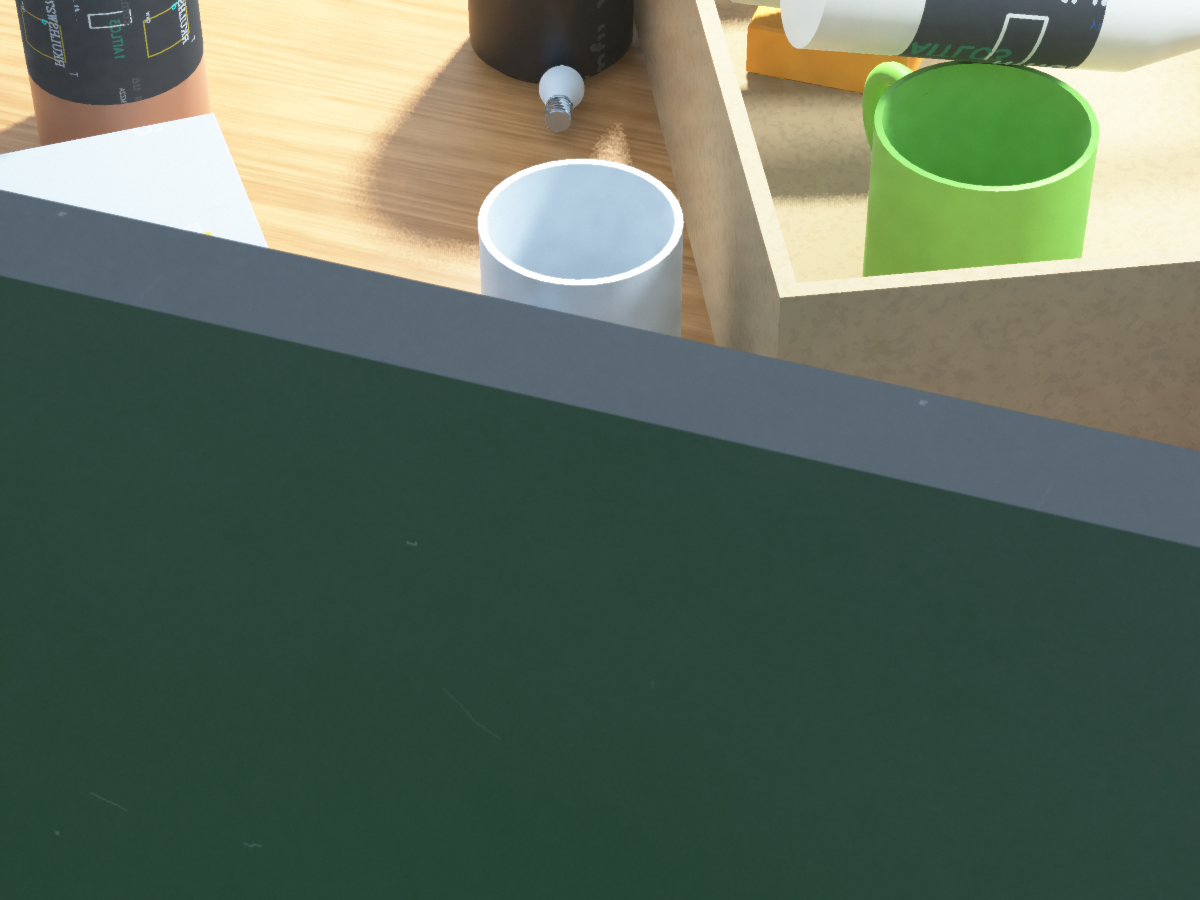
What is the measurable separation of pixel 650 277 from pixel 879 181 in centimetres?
12.9

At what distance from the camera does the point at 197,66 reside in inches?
46.83

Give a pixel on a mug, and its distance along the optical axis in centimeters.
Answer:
(979, 147), 114.4 centimeters

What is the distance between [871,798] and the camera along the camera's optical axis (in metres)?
0.45

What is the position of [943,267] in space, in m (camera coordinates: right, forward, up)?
(0.134, 1.084, 0.071)

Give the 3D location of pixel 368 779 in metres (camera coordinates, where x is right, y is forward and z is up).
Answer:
(-0.041, 0.491, -0.058)

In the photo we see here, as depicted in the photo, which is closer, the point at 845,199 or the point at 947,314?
the point at 947,314

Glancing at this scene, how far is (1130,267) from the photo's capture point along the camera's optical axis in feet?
3.15

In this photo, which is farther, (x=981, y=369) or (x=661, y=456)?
(x=981, y=369)

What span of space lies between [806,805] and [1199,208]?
768mm

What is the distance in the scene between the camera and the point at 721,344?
3.605 ft

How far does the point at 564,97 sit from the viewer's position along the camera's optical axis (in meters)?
1.22

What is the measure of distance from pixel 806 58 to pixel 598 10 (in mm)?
95

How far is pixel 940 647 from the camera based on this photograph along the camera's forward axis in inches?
16.58

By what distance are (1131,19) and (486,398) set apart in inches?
28.55

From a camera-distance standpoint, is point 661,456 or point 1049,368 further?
point 1049,368

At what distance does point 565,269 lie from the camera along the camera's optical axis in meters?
1.09

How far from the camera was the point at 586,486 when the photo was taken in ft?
1.39
